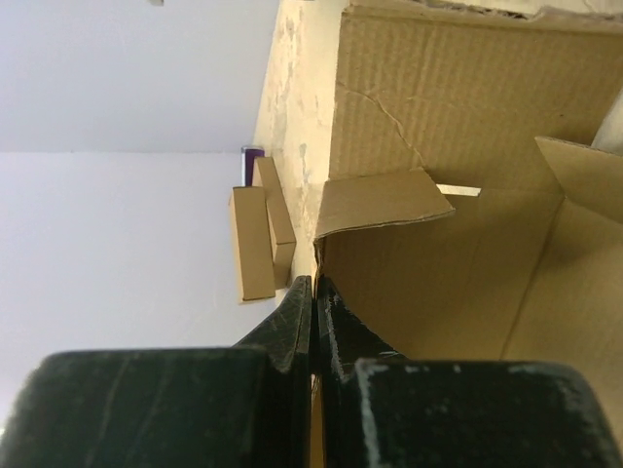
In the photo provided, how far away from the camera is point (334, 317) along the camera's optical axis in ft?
0.328

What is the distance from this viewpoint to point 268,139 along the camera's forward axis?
0.726 meters

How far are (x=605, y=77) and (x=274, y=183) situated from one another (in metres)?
0.545

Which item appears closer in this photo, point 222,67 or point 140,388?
point 140,388

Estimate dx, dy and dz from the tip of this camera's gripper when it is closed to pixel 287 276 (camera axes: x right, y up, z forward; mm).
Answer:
(-52, -43, 496)

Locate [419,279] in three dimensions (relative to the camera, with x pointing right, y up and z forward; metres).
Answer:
(0.043, -0.017, 0.167)

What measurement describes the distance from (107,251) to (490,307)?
0.775 m

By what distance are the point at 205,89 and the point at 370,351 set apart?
741 millimetres

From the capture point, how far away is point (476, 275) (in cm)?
17.0

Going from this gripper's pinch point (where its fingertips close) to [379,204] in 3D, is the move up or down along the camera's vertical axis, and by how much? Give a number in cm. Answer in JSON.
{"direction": "up", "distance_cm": 3.0}

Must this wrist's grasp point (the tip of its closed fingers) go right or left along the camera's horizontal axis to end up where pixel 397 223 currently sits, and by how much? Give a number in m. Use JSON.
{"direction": "right", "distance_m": 0.027}

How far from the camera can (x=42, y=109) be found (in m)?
0.686

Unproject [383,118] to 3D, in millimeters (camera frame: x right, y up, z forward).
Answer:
(23, 44, 140)

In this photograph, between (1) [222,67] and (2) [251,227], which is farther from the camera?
(1) [222,67]

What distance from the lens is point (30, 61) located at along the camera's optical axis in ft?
1.947

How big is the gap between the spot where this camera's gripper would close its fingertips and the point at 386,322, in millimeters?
46

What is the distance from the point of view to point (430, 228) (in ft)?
0.526

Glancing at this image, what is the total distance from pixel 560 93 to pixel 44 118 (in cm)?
84.6

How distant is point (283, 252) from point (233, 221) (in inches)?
4.04

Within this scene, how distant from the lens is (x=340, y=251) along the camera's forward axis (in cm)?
15.8

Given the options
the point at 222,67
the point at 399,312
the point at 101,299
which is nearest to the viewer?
the point at 399,312

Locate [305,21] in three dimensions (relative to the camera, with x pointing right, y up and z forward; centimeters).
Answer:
(-1.7, 26.7, 46.6)

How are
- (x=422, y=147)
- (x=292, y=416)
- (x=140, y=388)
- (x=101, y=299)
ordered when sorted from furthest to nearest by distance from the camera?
(x=101, y=299) > (x=422, y=147) > (x=292, y=416) > (x=140, y=388)

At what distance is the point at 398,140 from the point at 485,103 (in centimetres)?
3.4

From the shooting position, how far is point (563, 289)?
167 mm

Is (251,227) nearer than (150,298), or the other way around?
(251,227)

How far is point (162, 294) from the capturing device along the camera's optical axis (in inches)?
30.06
